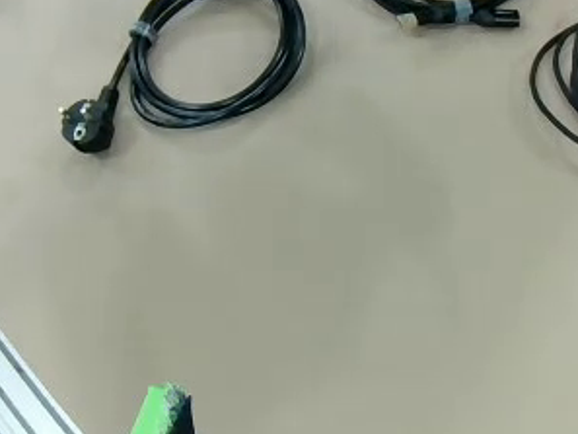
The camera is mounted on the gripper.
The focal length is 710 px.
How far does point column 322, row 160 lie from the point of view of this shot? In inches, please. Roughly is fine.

20 in.

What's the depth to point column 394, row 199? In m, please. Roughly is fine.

0.48 m.

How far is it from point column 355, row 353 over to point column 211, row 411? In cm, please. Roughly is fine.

10 cm.

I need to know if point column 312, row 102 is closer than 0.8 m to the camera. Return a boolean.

True

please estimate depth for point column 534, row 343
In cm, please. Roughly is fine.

42 cm.

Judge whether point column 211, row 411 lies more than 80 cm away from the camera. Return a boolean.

False

